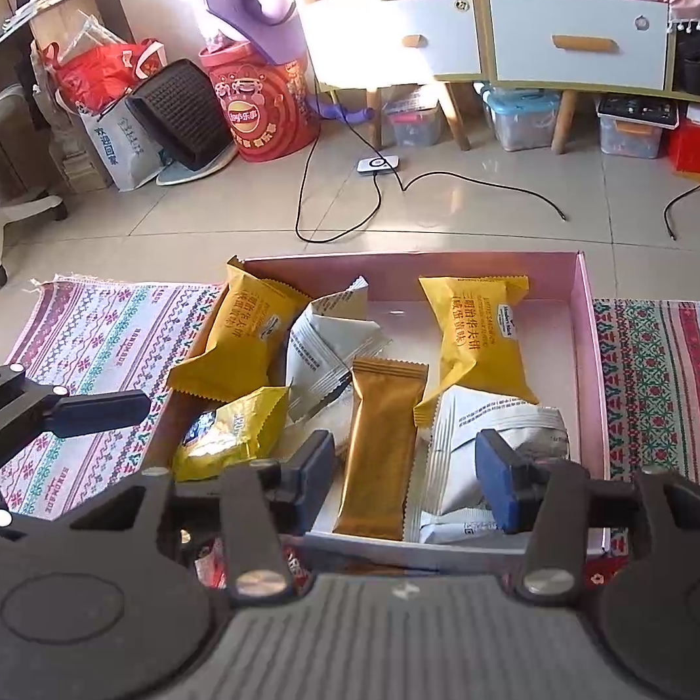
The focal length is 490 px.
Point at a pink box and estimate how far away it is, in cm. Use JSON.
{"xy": [596, 368], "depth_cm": 24.4}
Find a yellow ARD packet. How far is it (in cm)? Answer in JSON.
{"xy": [231, 430], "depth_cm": 24.9}
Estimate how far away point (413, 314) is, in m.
0.347
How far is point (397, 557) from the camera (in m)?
0.209
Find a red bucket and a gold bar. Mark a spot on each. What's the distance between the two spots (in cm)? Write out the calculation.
Red bucket: at (264, 109), depth ≈ 114.2 cm
Gold bar: at (379, 447), depth ≈ 25.0 cm
Difference across the image ≈ 71.8 cm
Depth difference = 114.2 - 25.0 = 89.2 cm
Straight-line distance = √(difference across the image² + depth difference²) = √(71.8² + 89.2²) = 114.5 cm
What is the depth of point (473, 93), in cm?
109.3
